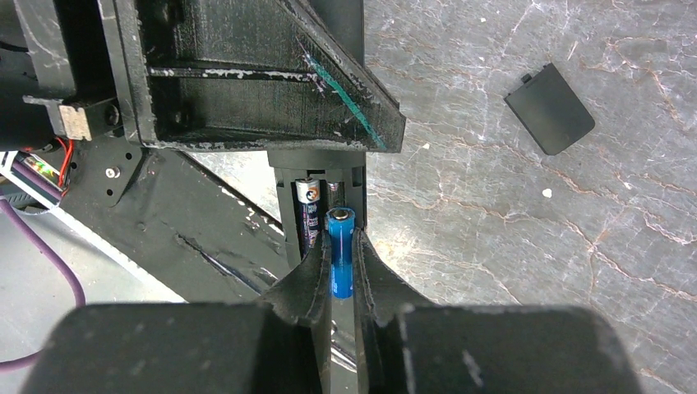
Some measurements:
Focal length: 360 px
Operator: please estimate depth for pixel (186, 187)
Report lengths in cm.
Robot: ~30.9 cm
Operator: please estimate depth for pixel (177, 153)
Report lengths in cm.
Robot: ~30.5 cm
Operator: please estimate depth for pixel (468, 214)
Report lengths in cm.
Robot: ~28.0 cm
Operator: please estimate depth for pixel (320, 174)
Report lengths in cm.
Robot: ~13.9 cm
